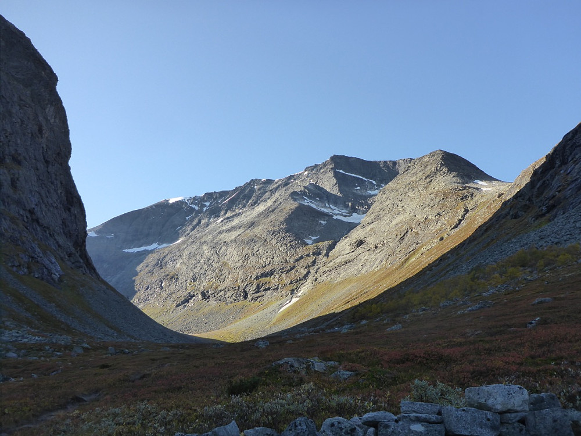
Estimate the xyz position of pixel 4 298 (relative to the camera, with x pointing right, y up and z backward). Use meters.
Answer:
(-48.99, -13.78, -60.31)

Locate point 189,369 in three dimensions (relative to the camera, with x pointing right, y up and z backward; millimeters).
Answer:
(-8195, -12305, -28641)

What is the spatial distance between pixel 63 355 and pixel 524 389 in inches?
1969

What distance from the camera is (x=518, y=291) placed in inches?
1859

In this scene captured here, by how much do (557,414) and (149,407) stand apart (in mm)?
15366

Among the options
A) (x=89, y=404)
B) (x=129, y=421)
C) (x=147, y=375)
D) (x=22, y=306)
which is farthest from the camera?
(x=22, y=306)

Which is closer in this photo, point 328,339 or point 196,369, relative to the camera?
point 196,369

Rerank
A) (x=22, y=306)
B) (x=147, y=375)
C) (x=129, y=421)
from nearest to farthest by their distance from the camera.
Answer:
(x=129, y=421) < (x=147, y=375) < (x=22, y=306)

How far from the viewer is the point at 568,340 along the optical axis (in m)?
18.3

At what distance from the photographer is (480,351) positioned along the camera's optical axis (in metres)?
19.8

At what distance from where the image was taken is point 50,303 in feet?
227

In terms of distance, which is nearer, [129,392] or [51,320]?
[129,392]

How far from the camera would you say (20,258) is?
247 ft

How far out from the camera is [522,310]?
109ft

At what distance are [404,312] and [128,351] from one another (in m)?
47.8

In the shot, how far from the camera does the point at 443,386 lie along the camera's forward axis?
12812 millimetres

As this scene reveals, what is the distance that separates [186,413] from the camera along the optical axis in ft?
46.0

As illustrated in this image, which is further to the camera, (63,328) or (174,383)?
(63,328)

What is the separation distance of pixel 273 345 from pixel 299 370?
90.8 feet

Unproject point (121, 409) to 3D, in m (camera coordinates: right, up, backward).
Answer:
(-7.97, -9.03, -16.62)

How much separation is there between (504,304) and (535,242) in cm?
3307

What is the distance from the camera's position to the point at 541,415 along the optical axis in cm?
862

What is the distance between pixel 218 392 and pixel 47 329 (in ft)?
178
